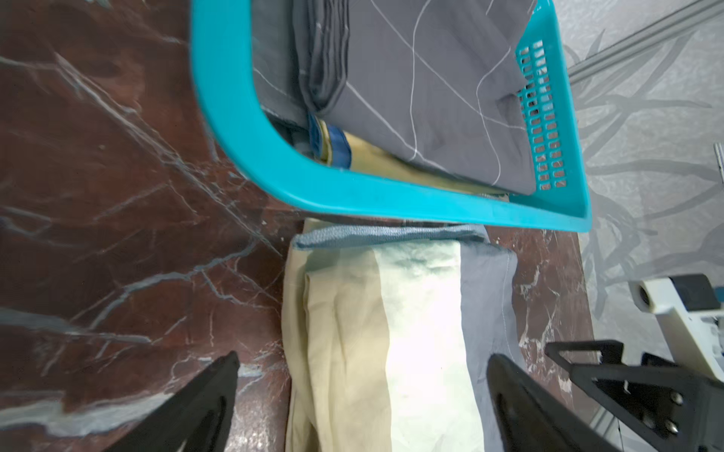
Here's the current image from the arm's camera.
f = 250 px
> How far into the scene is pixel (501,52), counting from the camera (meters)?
approx. 0.253 meters
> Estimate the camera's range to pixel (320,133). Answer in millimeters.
approx. 134 millimeters
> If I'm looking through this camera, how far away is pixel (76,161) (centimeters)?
approx. 11.7 centimeters
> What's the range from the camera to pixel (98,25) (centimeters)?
approx. 12.9 centimeters
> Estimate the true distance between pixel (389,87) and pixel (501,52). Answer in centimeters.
approx. 17.5 centimeters
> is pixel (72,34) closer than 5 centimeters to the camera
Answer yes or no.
no
